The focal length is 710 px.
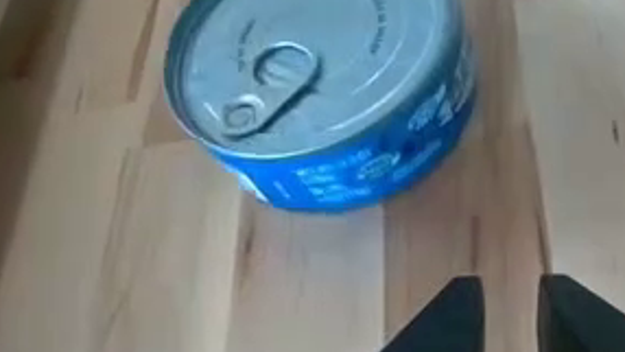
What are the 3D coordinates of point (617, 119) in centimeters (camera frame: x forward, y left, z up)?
(18.3, -8.3, 1.6)

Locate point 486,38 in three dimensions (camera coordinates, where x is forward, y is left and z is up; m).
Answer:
(0.216, -0.054, 0.043)

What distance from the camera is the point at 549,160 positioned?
18.5 centimetres

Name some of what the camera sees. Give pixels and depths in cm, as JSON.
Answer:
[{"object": "can", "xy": [322, 60], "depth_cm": 18.8}]

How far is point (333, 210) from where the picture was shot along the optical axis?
20.0 cm

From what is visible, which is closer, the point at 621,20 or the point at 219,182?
the point at 621,20

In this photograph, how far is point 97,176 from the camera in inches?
9.72

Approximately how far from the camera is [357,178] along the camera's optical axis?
7.27 inches

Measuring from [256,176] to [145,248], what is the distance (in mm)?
53

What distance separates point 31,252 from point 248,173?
89 millimetres

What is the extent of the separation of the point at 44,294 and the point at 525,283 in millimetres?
143

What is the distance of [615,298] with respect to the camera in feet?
0.521

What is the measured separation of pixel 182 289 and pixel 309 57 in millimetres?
75

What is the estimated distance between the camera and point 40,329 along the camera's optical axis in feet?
0.729

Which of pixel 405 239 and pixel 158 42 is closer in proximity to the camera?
pixel 405 239

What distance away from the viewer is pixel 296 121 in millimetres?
181

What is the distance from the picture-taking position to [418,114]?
0.583ft

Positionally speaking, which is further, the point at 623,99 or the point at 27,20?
the point at 27,20
